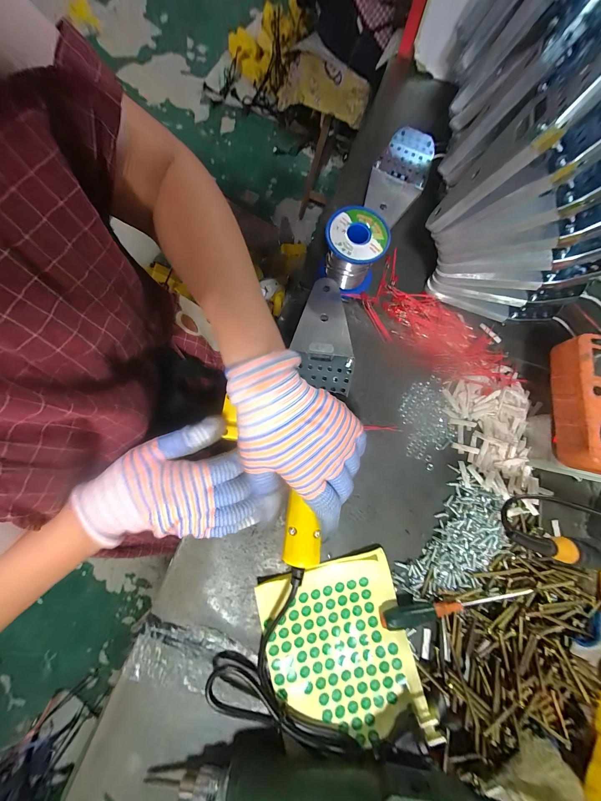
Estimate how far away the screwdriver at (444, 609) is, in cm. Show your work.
Edge pixels: (387, 607), (532, 593)
Physical span across the line of sight ≈ 13.7 cm
Span in pixels = √((532 − 387)² + (607 − 593)²) = 146 px
Focal length ≈ 270 px
Distance = focal length × physical span / span in pixels = 270 × 13.7 / 146 = 25.3 cm
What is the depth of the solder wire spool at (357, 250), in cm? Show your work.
Edge pixels: (357, 206), (357, 293)
Physical span across the line of sight ≈ 9.9 cm
Span in pixels = 293 − 206 = 87 px
Distance = focal length × physical span / span in pixels = 270 × 9.9 / 87 = 30.7 cm
